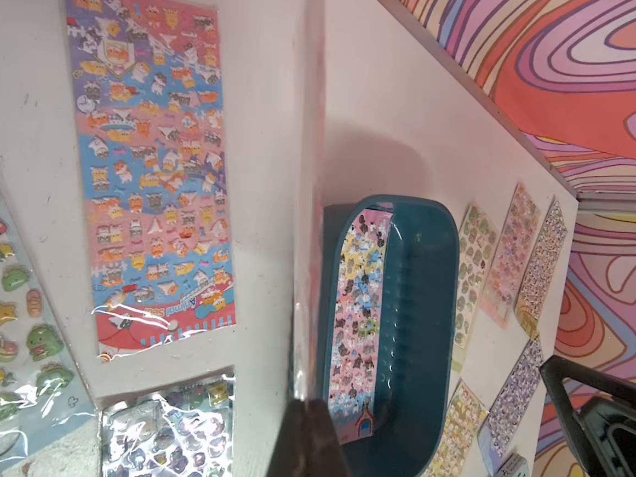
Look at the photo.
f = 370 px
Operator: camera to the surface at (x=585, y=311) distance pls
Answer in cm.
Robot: 76.4 centimeters
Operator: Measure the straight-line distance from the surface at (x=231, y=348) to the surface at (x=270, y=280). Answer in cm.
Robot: 5.9 centimeters
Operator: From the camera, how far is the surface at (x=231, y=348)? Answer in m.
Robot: 0.295 meters
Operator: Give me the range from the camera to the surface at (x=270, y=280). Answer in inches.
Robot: 12.3 inches
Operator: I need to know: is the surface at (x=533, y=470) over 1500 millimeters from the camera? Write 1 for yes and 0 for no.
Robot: 0
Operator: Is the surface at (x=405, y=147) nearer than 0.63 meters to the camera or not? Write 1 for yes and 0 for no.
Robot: 1
